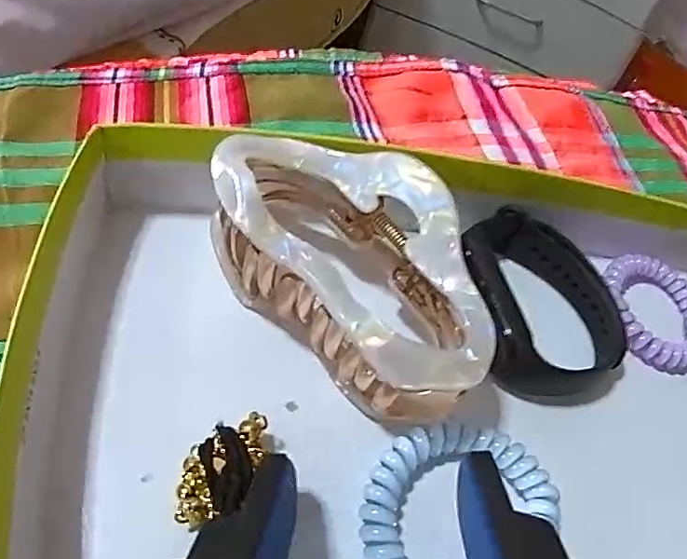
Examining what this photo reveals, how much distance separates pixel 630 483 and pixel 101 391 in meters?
0.156

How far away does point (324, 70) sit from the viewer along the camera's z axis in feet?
0.783

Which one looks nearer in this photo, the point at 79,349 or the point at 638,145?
the point at 79,349

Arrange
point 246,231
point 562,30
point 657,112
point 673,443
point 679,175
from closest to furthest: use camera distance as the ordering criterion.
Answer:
1. point 246,231
2. point 673,443
3. point 679,175
4. point 657,112
5. point 562,30

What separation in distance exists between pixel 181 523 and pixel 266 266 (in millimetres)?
66

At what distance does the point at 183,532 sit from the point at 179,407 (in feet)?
0.107

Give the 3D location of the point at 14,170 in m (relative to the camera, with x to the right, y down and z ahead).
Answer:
(-0.114, -0.039, 0.173)

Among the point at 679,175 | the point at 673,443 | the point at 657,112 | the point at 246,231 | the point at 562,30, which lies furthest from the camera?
the point at 562,30

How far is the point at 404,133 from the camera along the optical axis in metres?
0.226

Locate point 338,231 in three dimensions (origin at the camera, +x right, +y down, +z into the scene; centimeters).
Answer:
(-0.1, -1.3, 15.6)

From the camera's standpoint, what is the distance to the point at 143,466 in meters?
0.129

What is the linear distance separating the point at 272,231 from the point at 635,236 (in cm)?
14.7

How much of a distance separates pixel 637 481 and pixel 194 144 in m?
0.170

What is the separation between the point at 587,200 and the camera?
191mm

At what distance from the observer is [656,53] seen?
2.884 feet

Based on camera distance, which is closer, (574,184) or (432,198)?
(432,198)

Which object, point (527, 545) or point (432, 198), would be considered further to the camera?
point (432, 198)

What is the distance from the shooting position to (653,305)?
19.9 centimetres

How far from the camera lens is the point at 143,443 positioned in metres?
0.132

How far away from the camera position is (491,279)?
0.165 metres

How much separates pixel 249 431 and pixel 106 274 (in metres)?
0.067

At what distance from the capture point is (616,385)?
6.85 inches

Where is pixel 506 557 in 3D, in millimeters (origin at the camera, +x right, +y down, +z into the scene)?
(26, 45, 82)
